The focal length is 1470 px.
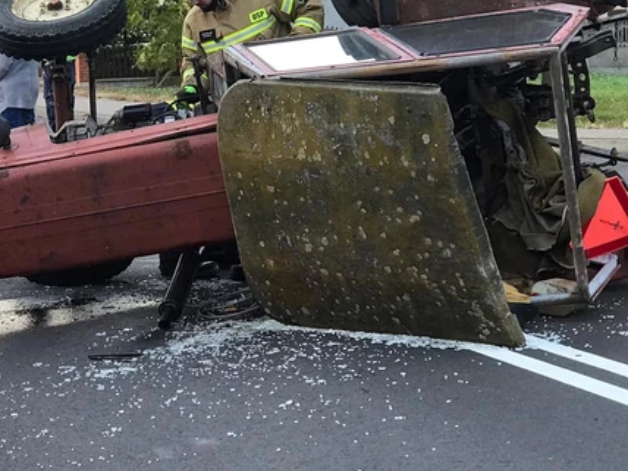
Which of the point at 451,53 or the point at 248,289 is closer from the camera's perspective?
the point at 451,53

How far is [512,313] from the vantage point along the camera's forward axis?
6609 mm

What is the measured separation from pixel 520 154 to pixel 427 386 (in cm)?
176

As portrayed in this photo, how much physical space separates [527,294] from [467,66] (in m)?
1.28

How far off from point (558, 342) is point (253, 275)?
140 cm

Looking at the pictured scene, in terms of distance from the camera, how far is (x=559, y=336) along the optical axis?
6705mm

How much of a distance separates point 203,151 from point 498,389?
1833 millimetres

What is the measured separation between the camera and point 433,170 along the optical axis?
5.97 meters

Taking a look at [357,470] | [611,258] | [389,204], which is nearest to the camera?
[357,470]

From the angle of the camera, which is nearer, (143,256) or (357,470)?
(357,470)

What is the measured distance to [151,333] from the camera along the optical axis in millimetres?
7229

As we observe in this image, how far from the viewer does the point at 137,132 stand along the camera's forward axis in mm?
7025

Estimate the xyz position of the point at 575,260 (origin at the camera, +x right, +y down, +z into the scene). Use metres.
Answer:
(1.14, 0.11, 6.52)

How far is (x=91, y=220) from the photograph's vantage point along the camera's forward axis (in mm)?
6939

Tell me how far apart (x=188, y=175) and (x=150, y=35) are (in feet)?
74.4

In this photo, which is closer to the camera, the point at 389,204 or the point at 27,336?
the point at 389,204

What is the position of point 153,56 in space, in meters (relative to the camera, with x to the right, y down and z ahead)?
(-3.10, -3.46, 28.11)

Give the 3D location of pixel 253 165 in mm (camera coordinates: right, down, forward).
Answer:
(-269, -312, 6483)

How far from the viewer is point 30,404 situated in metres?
6.13

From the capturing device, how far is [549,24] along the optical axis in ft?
21.4

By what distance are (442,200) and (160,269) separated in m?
3.10

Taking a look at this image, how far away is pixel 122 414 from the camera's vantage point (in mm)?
5888

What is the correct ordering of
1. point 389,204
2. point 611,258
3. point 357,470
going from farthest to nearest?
point 611,258, point 389,204, point 357,470
